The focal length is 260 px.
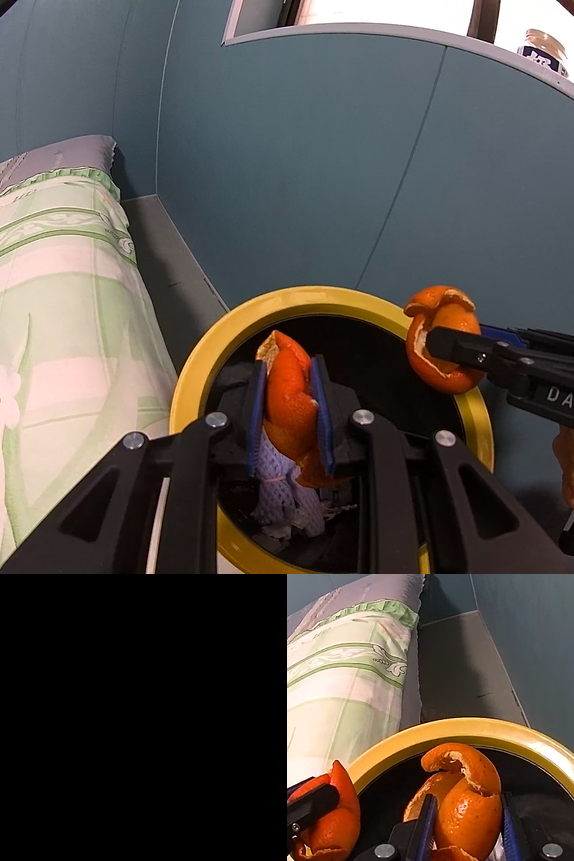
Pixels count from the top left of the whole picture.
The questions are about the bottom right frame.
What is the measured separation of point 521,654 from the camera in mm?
747

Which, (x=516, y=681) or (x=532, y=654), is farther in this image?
(x=516, y=681)

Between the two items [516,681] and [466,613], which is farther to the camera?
[466,613]

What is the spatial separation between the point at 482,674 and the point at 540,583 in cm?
78.2

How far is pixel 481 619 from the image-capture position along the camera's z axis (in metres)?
1.58

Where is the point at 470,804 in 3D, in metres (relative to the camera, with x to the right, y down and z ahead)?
(0.015, 0.034, 0.098)

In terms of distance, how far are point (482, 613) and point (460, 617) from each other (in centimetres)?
23.5

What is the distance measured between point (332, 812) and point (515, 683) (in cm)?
94.7

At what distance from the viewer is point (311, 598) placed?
1562 millimetres

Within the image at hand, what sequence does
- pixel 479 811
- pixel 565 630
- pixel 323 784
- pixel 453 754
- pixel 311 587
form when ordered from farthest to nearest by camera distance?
pixel 311 587
pixel 565 630
pixel 323 784
pixel 453 754
pixel 479 811

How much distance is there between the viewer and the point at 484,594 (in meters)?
1.19

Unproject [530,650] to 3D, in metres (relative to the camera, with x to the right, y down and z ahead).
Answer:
(0.254, -0.179, 0.634)

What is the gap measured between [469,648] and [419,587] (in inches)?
16.93

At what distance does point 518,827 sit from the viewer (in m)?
0.09

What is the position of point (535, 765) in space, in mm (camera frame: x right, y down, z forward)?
(90, 42, 213)

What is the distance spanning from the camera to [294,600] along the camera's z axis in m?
1.55

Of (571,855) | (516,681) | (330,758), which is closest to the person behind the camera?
(571,855)

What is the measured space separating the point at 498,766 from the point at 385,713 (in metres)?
0.25

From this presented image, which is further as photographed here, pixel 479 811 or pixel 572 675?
pixel 572 675

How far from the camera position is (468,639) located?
4.742 feet

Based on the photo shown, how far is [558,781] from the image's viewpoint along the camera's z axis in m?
0.19

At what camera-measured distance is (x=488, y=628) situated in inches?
55.00

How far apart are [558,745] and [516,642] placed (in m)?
0.66
